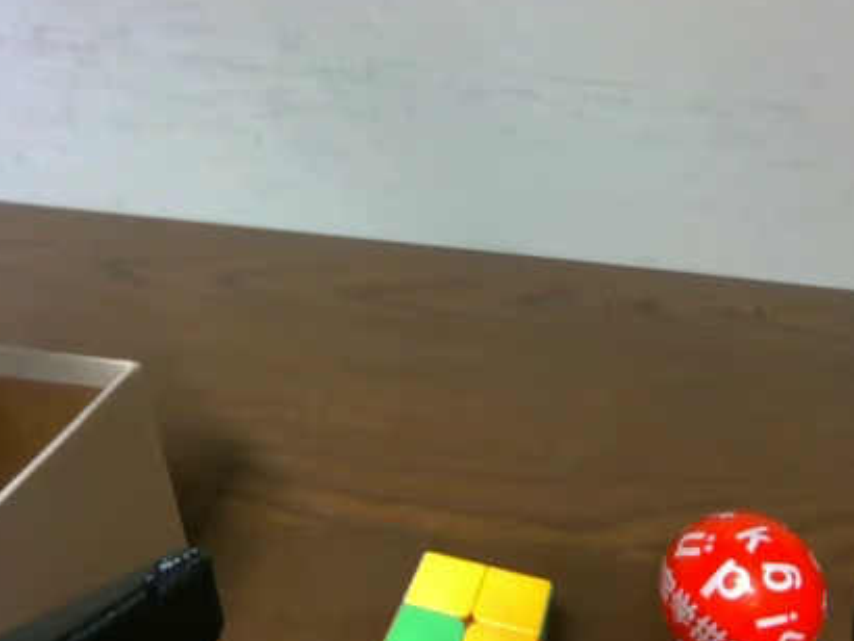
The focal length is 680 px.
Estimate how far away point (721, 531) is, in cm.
25.8
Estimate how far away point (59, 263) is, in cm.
51.8
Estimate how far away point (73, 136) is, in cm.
57.8
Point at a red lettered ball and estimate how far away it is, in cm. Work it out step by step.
Location: (744, 596)
Edges: (661, 595), (825, 595)
Apparent size = 825 - 661 = 164 px
Physical size ~ 5.9 cm
Depth = focal length * physical size / apparent size = 680 * 5.9 / 164 = 24.5 cm
